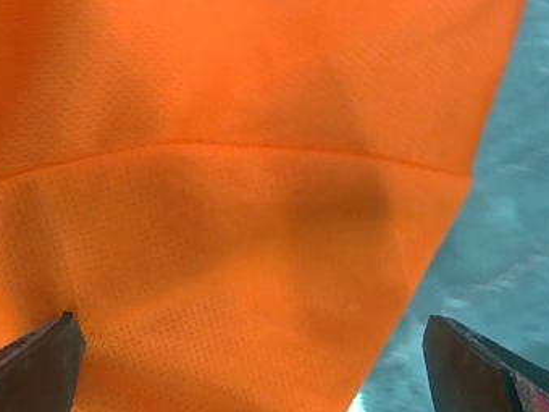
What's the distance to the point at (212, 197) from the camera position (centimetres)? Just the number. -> 15.1
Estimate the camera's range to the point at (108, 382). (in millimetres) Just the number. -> 147
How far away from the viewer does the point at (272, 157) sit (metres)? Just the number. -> 0.153
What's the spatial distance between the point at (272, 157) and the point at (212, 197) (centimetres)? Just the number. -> 1.7
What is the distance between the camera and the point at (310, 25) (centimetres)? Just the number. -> 15.1
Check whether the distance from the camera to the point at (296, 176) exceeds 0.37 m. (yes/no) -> No
